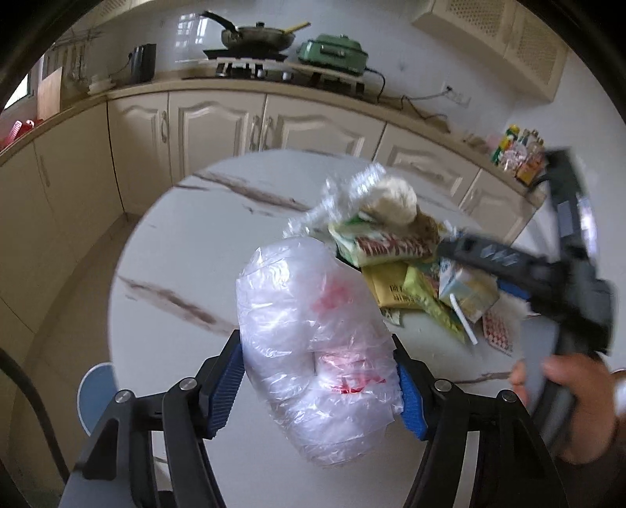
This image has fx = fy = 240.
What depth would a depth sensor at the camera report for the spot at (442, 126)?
Roughly 98.0cm.
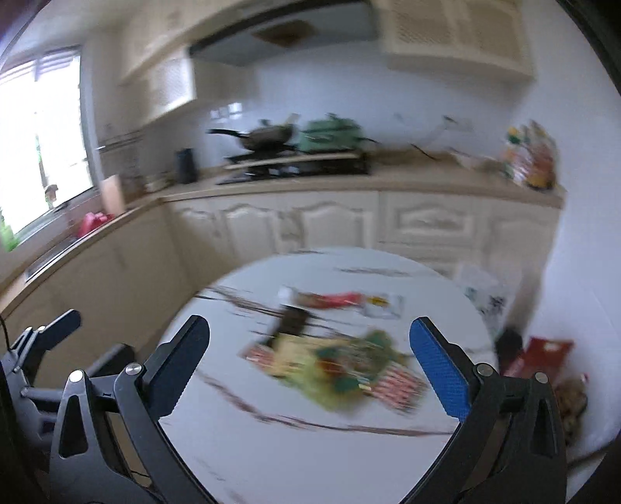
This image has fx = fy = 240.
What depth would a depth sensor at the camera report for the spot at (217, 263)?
Roughly 131.6cm.
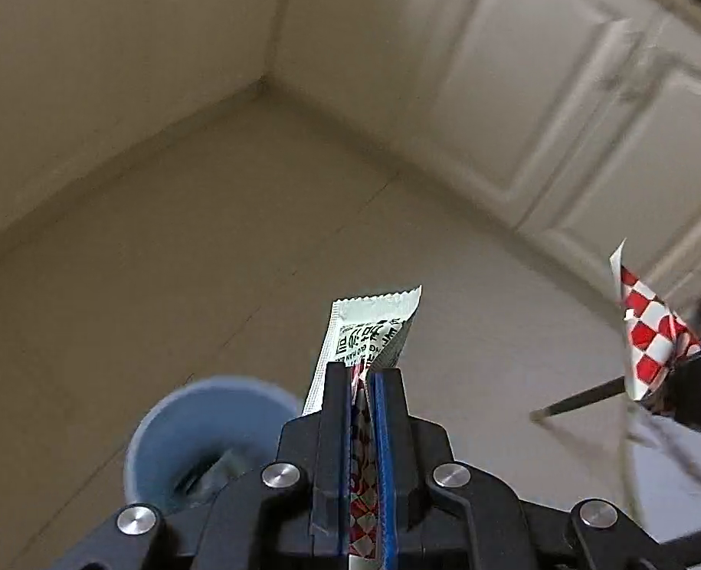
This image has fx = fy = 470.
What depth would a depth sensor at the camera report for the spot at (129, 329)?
Roughly 83.1cm.
